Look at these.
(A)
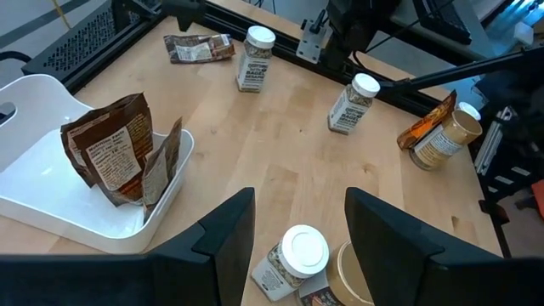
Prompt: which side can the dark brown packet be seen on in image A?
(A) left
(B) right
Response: (A) left

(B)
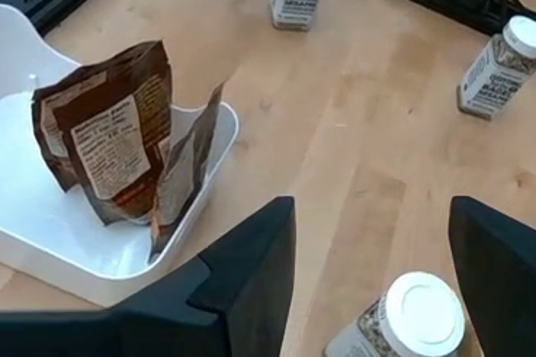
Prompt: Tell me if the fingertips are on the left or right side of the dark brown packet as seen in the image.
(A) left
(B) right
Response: (B) right

